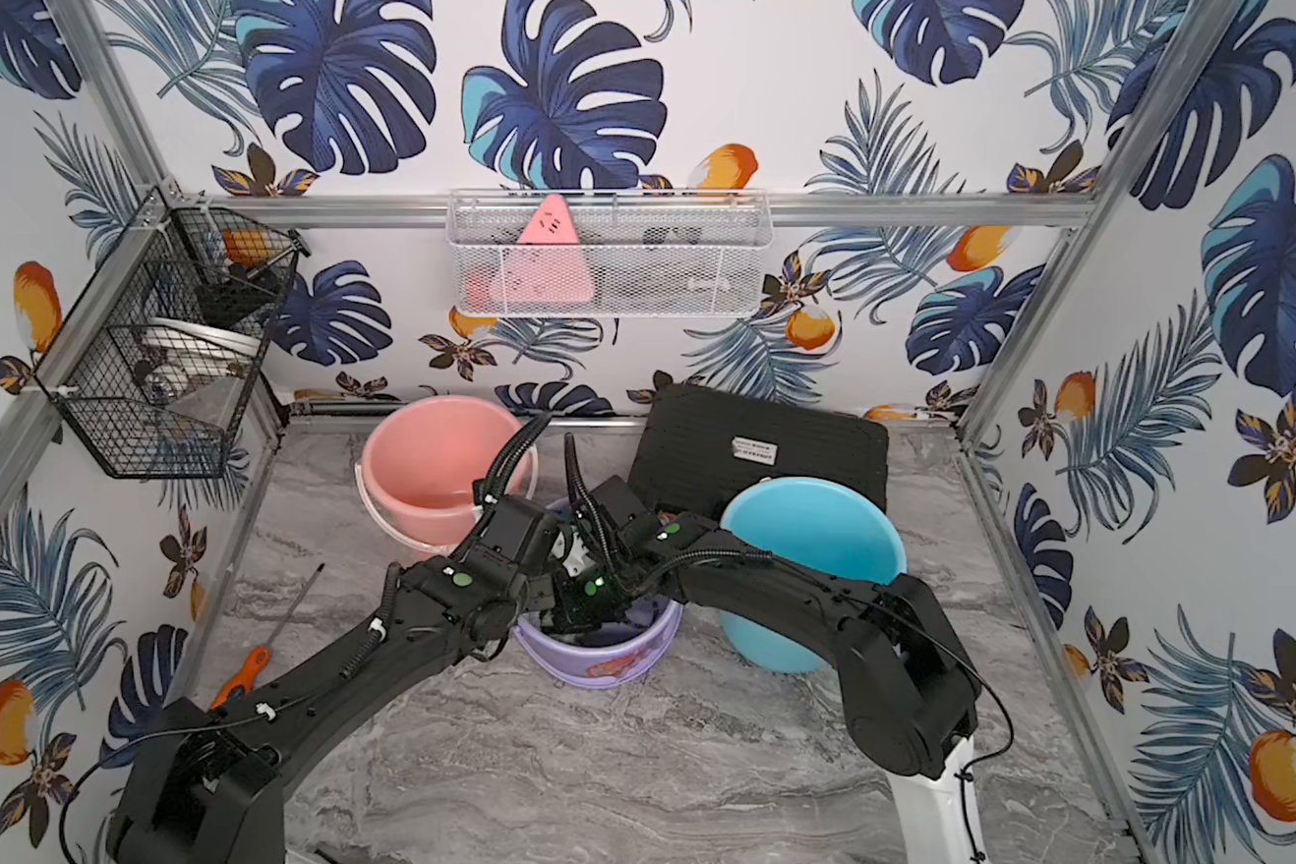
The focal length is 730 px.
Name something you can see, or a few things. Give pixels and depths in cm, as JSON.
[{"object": "black plastic tool case", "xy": [707, 446], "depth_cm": 111.4}]
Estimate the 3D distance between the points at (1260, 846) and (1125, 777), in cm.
19.2
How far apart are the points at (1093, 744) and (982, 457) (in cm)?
49.9
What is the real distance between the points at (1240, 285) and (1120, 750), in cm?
56.5
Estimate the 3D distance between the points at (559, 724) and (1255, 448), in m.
0.79
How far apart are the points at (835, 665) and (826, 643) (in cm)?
2.1
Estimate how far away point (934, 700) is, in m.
0.55
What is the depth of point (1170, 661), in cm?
84.2
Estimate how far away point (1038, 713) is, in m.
0.92
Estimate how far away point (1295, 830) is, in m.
0.69
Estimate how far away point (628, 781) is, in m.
0.87
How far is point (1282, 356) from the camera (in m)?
0.70
